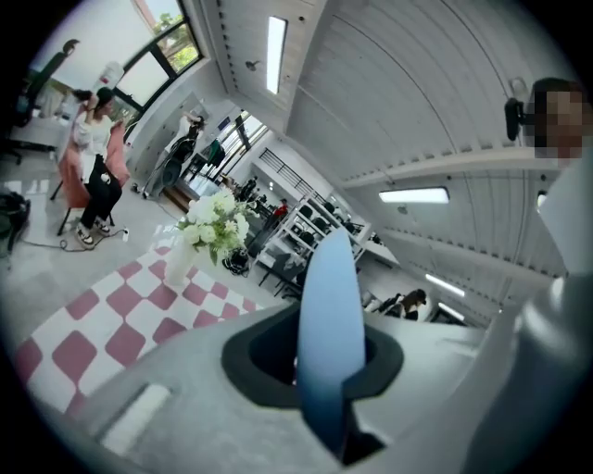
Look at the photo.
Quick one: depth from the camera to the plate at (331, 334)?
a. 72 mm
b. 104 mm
a. 72 mm
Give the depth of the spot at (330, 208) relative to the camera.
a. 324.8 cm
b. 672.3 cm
a. 324.8 cm
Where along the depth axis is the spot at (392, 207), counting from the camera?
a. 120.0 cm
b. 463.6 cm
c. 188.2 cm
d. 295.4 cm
d. 295.4 cm
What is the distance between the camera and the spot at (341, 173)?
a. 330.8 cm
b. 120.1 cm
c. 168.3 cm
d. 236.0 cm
a. 330.8 cm
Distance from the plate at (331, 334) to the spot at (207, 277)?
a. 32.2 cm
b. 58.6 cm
b. 58.6 cm
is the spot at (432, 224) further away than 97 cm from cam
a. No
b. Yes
b. Yes
